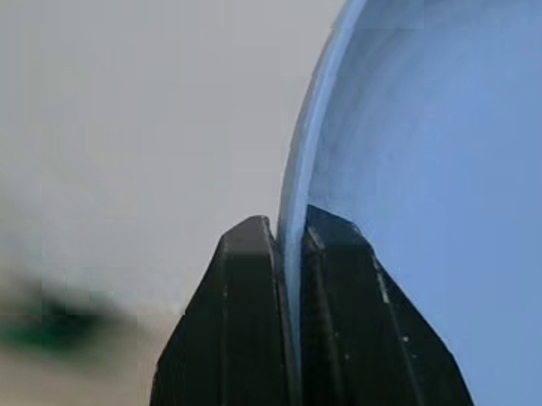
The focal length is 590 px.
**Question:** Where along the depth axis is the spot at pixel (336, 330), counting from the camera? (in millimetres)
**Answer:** ~67 millimetres

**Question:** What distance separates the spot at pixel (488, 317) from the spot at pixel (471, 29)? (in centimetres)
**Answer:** ~6.4 centimetres

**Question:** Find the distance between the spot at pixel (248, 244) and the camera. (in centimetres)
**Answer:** ~7.9 centimetres

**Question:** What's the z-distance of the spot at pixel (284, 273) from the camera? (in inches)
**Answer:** ~3.1 inches

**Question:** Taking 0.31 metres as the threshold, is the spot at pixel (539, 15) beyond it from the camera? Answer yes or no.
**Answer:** No

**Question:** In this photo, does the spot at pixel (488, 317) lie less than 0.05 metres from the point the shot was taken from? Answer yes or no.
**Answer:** No

